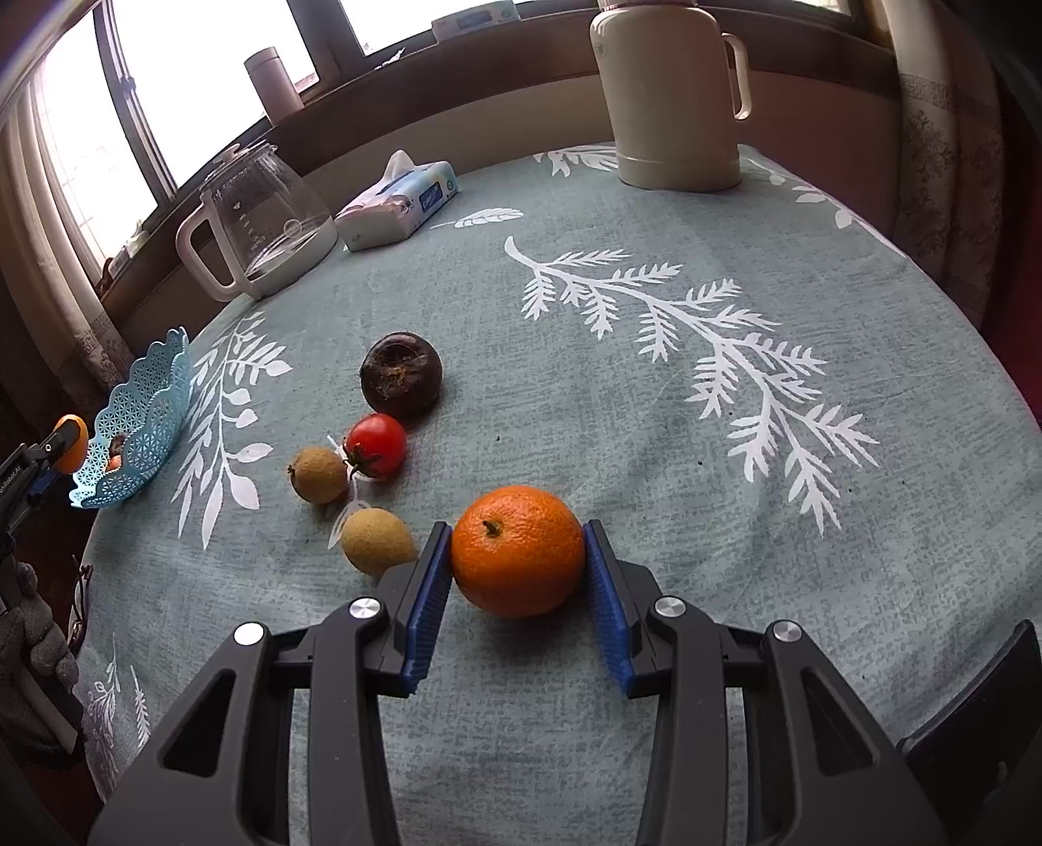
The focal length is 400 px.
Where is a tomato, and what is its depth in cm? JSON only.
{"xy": [374, 444], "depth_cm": 16.1}
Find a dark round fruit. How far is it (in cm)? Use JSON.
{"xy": [399, 371], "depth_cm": 18.3}
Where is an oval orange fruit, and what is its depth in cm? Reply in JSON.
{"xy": [519, 553], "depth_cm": 10.0}
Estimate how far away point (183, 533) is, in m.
0.190
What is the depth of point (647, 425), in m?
0.147
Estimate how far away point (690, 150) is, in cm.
25.7
